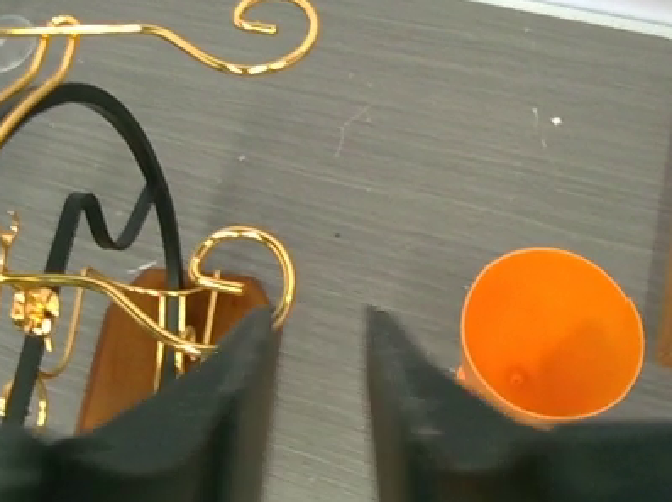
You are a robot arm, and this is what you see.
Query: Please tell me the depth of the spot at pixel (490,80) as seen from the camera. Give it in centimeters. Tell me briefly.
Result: The distance from the camera to the spot at pixel (490,80) is 56.3 centimeters.
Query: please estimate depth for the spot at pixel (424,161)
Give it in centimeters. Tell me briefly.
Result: From where the picture was taken, the spot at pixel (424,161) is about 54.1 centimeters away.
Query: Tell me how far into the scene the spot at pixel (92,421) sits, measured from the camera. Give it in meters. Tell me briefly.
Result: Relative to the camera, the spot at pixel (92,421) sits at a depth of 0.472 meters.
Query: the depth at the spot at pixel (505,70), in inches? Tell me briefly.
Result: The camera is separated from the spot at pixel (505,70) by 22.3 inches.
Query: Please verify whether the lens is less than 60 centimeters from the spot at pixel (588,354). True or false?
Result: True
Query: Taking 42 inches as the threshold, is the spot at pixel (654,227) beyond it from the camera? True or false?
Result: False
